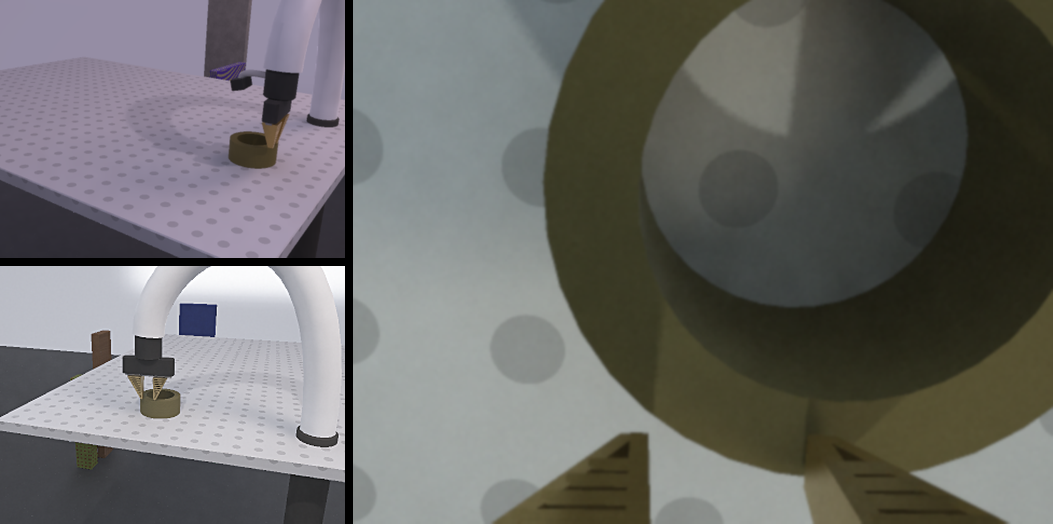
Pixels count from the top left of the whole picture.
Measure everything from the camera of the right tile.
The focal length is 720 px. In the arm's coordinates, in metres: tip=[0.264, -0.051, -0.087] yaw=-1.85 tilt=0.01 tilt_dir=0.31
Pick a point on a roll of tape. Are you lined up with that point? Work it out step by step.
Roll of tape: pixel (1006, 239)
Going straight down, the gripper lands at: (724, 451)
Gap right in the picture ~ 0.057 m
Gap up in the picture ~ 0.036 m
Picture right, in the arm's axes = (cos(yaw), sin(yaw)) = (cos(-1.85), sin(-1.85)) = (-0.276, -0.961)
Picture up, in the arm's axes = (-sin(yaw), cos(yaw)) = (0.961, -0.276)
Move = gap right * picture right + gap up * picture up = 0.057 * (-0.276, -0.961) + 0.036 * (0.961, -0.276) = (0.019, -0.065) m
Goal = tip + move = (0.264, -0.051) + (0.019, -0.065) = (0.283, -0.116) m
Distance to move = sqrt(0.019**2 + (-0.065)**2) = 0.068 m
Lined up (within 0.02 m)? 0.068 >= 0.02, so no
